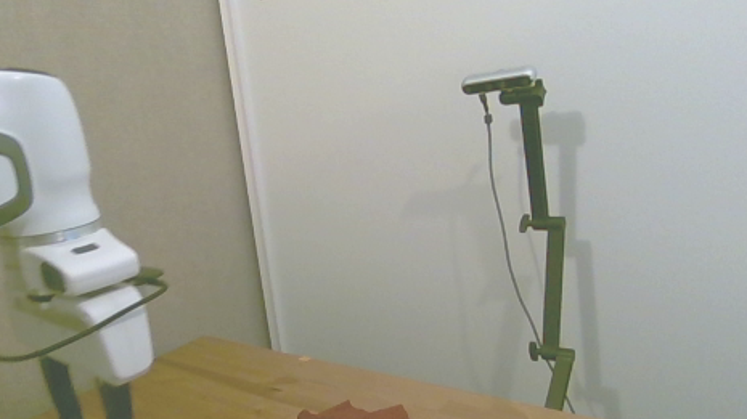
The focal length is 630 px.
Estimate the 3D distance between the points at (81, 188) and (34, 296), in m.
0.10
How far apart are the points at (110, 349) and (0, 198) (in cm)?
14.2
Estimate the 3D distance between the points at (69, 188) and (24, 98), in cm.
7.7
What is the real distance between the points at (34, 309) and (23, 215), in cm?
13.1
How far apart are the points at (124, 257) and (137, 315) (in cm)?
4.9
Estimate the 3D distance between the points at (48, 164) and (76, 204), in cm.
4.1
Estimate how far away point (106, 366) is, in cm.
52.3
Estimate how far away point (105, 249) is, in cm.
52.4
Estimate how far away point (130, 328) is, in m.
0.51
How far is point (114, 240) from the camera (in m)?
0.55
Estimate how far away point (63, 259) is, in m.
0.50
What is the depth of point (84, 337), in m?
0.54
